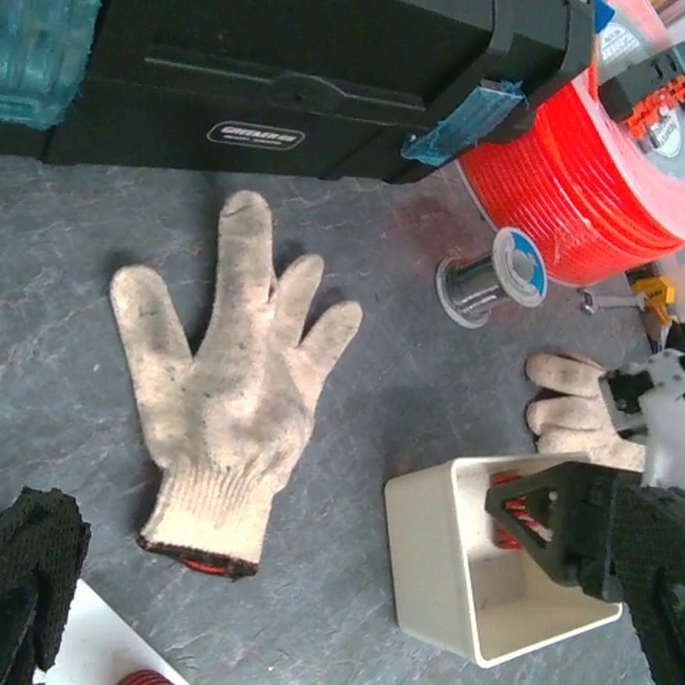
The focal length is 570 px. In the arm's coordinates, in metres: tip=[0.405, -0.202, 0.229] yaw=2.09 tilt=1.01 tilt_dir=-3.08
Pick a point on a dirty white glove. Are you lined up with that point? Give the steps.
Dirty white glove: at (226, 413)
Spot straight below the gripper: (107, 585)
Error right in the image: about 0.039 m
Error up in the image: about 0.084 m
Image right, in the arm's axes = (cos(yaw), sin(yaw)) = (cos(2.09), sin(2.09)) = (-0.496, 0.868)
Image up, in the arm's axes = (-sin(yaw), cos(yaw)) = (-0.868, -0.496)
Move = error right * image right + error up * image up = 0.039 * (-0.496, 0.868) + 0.084 * (-0.868, -0.496) = (-0.092, -0.008) m
Goal = tip + move = (0.405, -0.202) + (-0.092, -0.008) = (0.313, -0.210) m
Distance to move = sqrt((-0.092)^2 + (-0.008)^2) = 0.092 m
Lined up (within 0.02 m)? 0.092 >= 0.02, so no
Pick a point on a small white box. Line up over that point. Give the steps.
Small white box: at (505, 624)
Spot straight below the gripper: (107, 585)
Error right in the image: about 0.245 m
Error up in the image: about -0.018 m
Image right, in the arm's axes = (cos(yaw), sin(yaw)) = (cos(2.09), sin(2.09)) = (-0.496, 0.868)
Image up, in the arm's axes = (-sin(yaw), cos(yaw)) = (-0.868, -0.496)
Move = error right * image right + error up * image up = 0.245 * (-0.496, 0.868) + (-0.018) * (-0.868, -0.496) = (-0.106, 0.222) m
Goal = tip + move = (0.405, -0.202) + (-0.106, 0.222) = (0.299, 0.020) m
Distance to move = sqrt((-0.106)^2 + 0.222^2) = 0.246 m
Lined up to begin with (within 0.02 m)? 0.246 >= 0.02, so no
